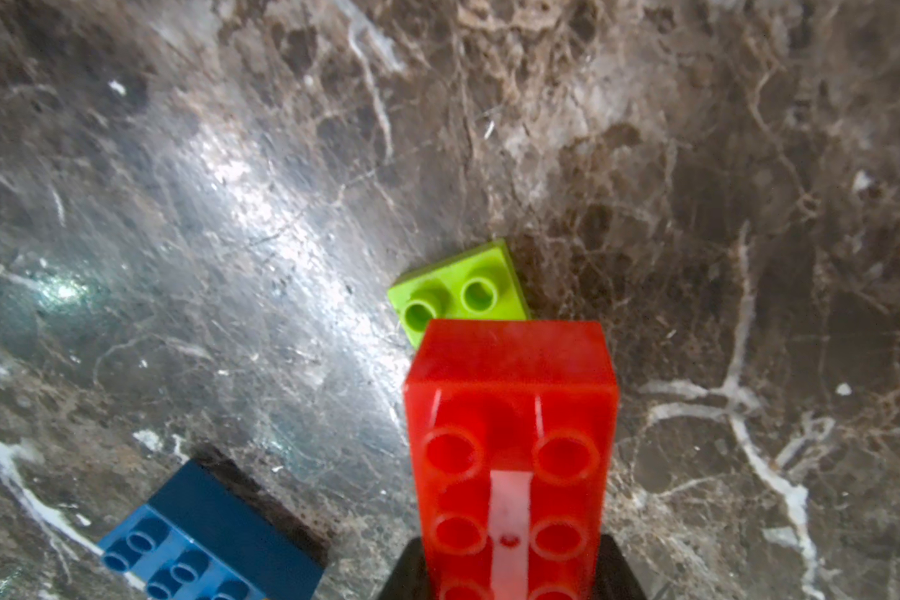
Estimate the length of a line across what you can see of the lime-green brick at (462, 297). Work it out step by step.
Physical size ~ 3.2 cm
Edge pixels: (400, 320), (517, 277)
Size in the image = sqrt((517 - 400)**2 + (320 - 277)**2) = 125 px
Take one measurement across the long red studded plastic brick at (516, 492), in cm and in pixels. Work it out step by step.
Physical size ~ 3.1 cm
Edge pixels: (417, 491), (603, 494)
Size in the image = sqrt((603 - 417)**2 + (494 - 491)**2) = 186 px
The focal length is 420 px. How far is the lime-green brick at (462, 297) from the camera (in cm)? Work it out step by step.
Depth = focal length * physical size / size in the image = 420 * 3.2 / 125 = 10.8 cm
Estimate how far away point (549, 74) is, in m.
0.094
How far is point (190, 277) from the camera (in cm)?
11.9
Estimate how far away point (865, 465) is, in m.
0.130
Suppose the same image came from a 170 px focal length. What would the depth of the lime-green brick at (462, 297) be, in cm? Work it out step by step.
Depth = focal length * physical size / size in the image = 170 * 3.2 / 125 = 4.4 cm
